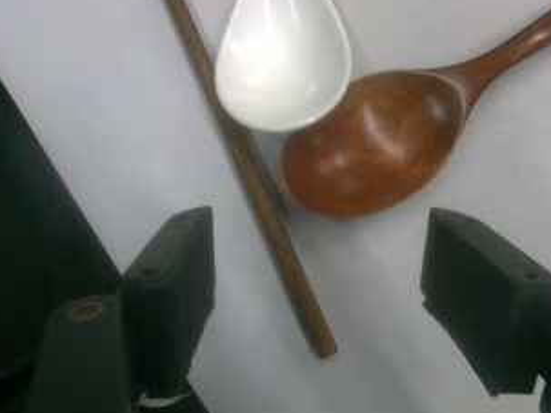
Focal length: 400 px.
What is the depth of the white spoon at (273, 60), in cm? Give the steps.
Actual span ≈ 4.2 cm
Edge pixels: (217, 60), (350, 60)
Span in the image = 350 - 217 = 133 px
Depth = focal length * actual span / span in the image = 400 * 4.2 / 133 = 12.6 cm
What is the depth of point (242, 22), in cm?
12.9
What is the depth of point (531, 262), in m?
0.073
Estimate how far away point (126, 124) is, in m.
0.136
